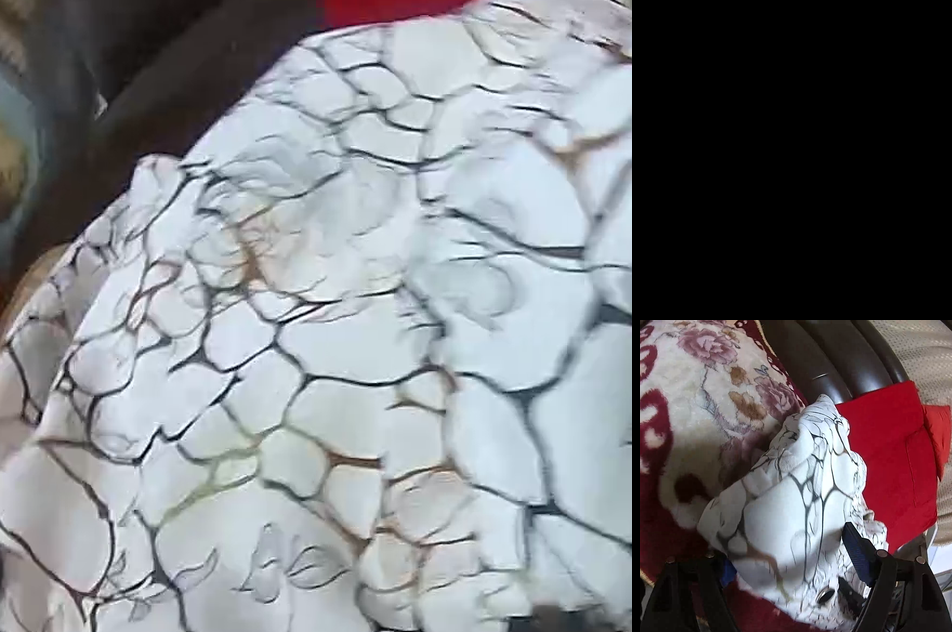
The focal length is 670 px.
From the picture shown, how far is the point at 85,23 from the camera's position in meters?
0.797

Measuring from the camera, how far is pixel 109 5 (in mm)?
737

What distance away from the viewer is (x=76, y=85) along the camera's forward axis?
0.940 meters

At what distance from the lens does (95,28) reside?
2.581 feet

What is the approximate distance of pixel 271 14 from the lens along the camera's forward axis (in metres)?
0.522
